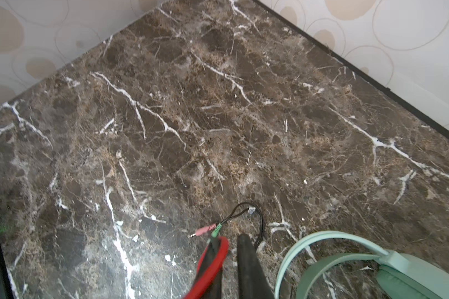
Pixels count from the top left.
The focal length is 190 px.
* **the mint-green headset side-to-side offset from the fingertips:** Right by 20.2 centimeters.
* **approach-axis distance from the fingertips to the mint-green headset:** 4.8 centimeters.
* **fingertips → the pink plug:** 22.8 centimeters.
